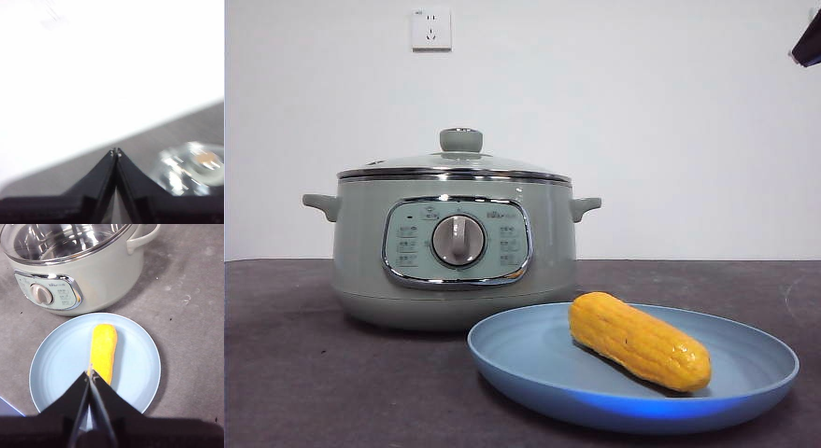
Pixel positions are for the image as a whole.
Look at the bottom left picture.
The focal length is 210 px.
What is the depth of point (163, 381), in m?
0.306
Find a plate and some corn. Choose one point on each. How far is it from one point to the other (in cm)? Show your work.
Plate: at (54, 364), depth ~ 35.8 cm
Corn: at (103, 350), depth ~ 32.3 cm
Gap across the image ~ 8.6 cm
Depth gap = 35.8 - 32.3 = 3.5 cm
Total distance = sqrt(gap across the image**2 + depth gap**2) = sqrt(8.6**2 + 3.5**2) = 9.3 cm
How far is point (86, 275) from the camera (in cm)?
31.4
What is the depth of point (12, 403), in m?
0.342
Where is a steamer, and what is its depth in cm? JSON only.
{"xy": [100, 275], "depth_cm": 32.2}
